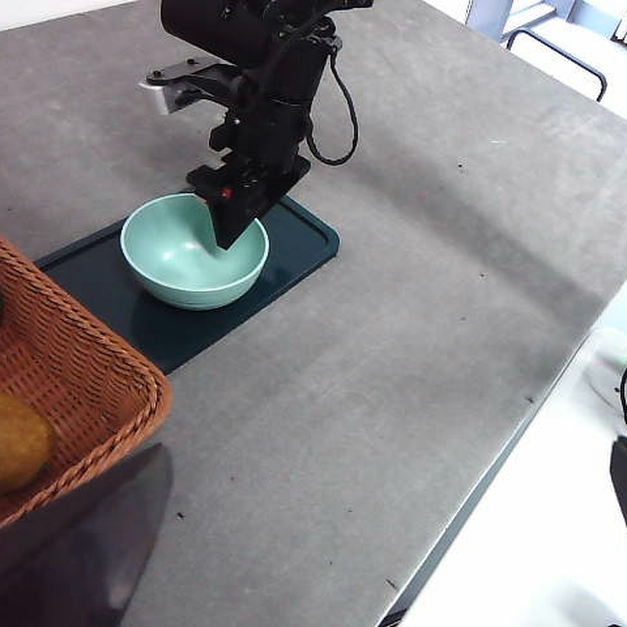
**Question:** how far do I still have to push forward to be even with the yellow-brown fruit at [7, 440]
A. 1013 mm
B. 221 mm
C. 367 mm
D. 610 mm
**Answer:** B. 221 mm

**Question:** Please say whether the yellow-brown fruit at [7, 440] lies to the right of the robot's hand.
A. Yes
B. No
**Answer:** B. No

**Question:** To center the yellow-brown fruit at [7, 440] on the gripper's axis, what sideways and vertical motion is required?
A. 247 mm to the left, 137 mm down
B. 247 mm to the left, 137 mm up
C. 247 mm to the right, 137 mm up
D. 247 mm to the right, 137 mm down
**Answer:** A. 247 mm to the left, 137 mm down

